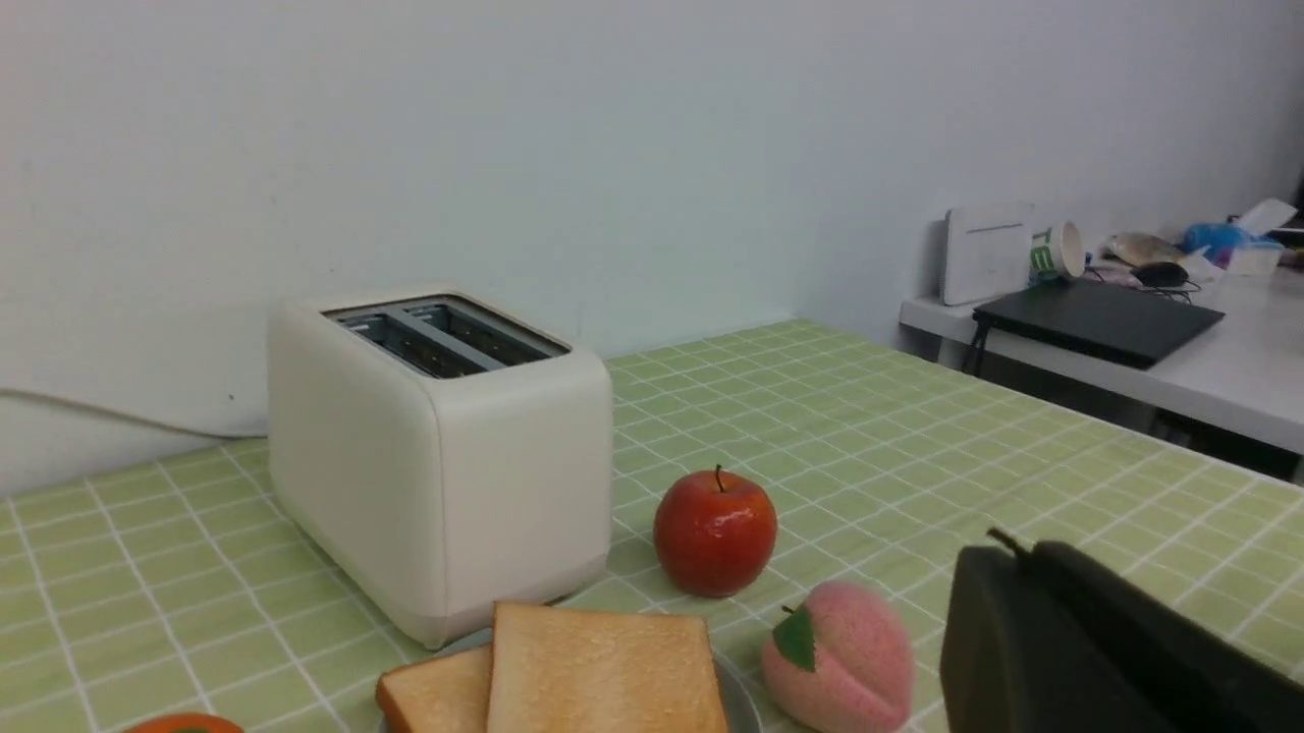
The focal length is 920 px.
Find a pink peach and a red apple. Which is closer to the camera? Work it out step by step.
Pink peach: at (837, 658), depth ≈ 46.1 cm
Red apple: at (714, 529), depth ≈ 56.7 cm
Depths: 46.1 < 56.7
Closer: pink peach
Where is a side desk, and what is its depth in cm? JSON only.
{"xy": [1243, 346], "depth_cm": 133.9}
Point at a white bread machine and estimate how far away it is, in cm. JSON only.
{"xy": [439, 459], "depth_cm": 46.5}
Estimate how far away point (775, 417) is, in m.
0.92
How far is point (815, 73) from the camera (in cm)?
106.4
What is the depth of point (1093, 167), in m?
1.62
